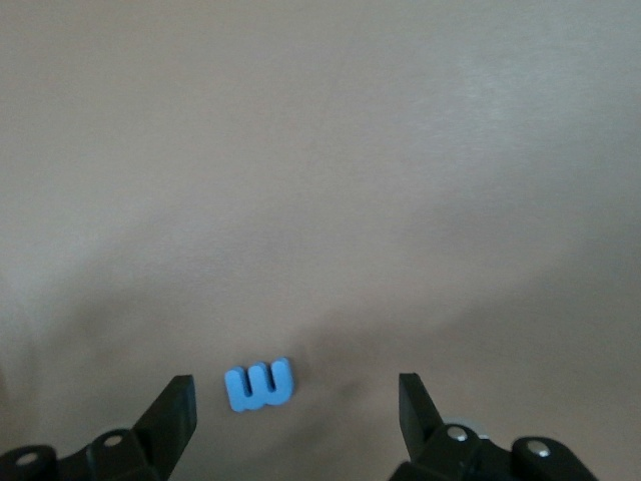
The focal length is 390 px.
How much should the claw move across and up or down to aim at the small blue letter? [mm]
22 left, 30 down
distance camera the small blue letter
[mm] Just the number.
218
